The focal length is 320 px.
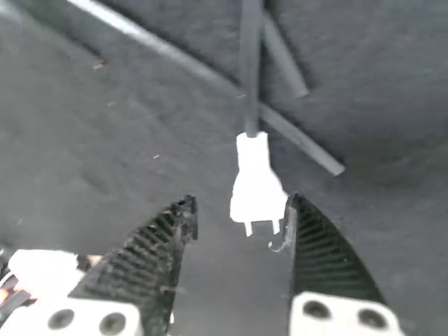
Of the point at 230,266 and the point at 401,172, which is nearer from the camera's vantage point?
the point at 401,172

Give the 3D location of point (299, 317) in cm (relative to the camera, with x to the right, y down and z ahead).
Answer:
(1.9, 3.6, 7.5)

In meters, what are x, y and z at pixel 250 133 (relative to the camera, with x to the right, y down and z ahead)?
(0.012, -0.012, 0.122)

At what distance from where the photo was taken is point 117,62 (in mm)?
117

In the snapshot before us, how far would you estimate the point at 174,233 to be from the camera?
106 millimetres

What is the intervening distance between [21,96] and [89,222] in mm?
86

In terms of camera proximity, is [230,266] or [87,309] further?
[230,266]

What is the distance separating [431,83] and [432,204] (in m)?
0.05

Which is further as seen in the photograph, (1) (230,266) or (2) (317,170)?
(1) (230,266)

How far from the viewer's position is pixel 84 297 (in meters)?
0.08

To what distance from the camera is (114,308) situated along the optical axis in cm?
7.7

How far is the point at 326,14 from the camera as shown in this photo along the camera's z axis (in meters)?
0.09

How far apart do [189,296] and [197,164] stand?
0.415ft

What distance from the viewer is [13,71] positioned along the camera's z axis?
0.435 feet

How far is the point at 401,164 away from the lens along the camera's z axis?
11.6 centimetres

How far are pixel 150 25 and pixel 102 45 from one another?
2.1 cm

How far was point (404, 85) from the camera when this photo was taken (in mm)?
99
